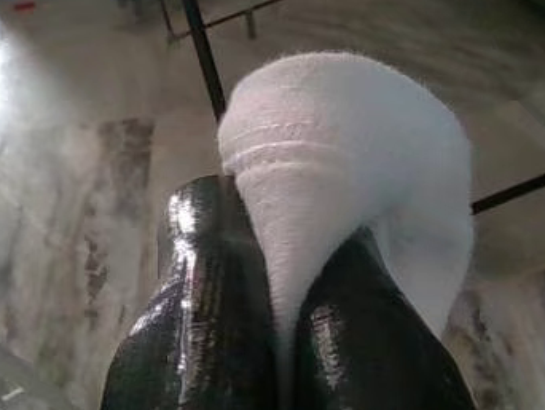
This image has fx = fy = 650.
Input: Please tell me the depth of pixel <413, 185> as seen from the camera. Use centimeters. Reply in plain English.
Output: Its depth is about 9.2 centimeters.
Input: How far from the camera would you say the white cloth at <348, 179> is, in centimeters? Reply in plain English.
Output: Looks like 7.3 centimeters.
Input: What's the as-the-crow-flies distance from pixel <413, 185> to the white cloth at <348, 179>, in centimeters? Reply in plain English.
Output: They're about 2.2 centimeters apart.
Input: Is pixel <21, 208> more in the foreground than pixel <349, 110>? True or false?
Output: False
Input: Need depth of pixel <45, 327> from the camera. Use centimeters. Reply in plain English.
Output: I'd estimate 92.6 centimeters.
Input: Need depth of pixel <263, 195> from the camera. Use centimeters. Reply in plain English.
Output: Pixel <263, 195> sits about 7.2 centimeters away.
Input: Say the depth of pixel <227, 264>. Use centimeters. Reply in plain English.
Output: 6.5 centimeters or so.
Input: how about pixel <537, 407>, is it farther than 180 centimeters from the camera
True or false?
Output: False
